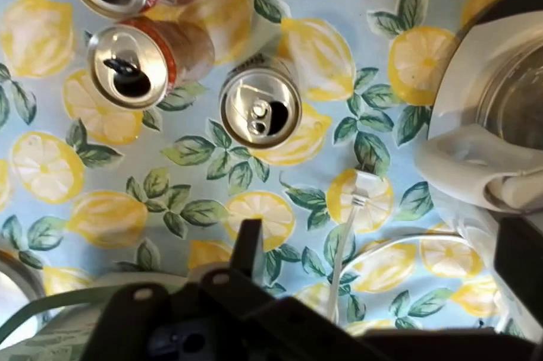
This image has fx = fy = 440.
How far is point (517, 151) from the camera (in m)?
0.304
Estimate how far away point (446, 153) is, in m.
0.343
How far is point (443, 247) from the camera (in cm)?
50.1
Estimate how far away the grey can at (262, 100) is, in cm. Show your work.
Actual size ≈ 5.3 cm
Edge pixels: (220, 106), (300, 96)
Size in pixels = sqrt((300 - 220)^2 + (106 - 96)^2) = 81 px
Distance from the camera = focal length * actual size / size in pixels = 440 * 5.3 / 81 = 28.8 cm
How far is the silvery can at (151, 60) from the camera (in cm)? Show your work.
Actual size ≈ 5.0 cm
Edge pixels: (130, 19), (168, 92)
Size in pixels = sqrt((168 - 130)^2 + (92 - 19)^2) = 82 px
Distance from the camera = focal length * actual size / size in pixels = 440 * 5.0 / 82 = 26.8 cm
